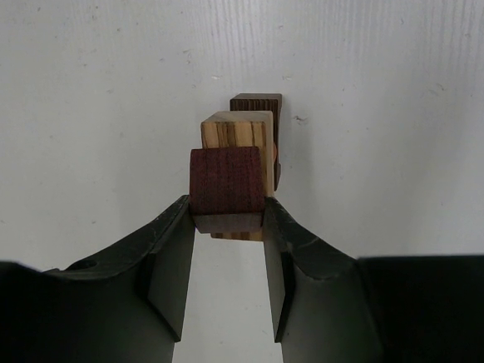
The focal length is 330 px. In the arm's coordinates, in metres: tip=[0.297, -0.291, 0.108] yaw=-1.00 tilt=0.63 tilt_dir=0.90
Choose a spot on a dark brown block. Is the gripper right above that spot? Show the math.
Dark brown block: at (244, 101)
Spot straight below the gripper: (227, 203)
Offset right in the picture ≈ -0.007 m, ignoring height (the point only appears right of the landing spot because of the viewpoint)
Offset up in the picture ≈ 0.040 m
Picture right, in the arm's axes = (cos(yaw), sin(yaw)) = (cos(-1.00), sin(-1.00)) = (0.540, -0.841)
Picture up, in the arm's axes = (-sin(yaw), cos(yaw)) = (0.841, 0.540)
Move = offset right × picture right + offset up × picture up = -0.007 × (0.540, -0.841) + 0.040 × (0.841, 0.540) = (0.030, 0.027) m
New position = tip + move = (0.297, -0.291) + (0.030, 0.027) = (0.327, -0.264) m
Length of the move = √(0.030² + 0.027²) = 0.040 m
Lined up (within 0.02 m)? 0.040 ≥ 0.02, so no
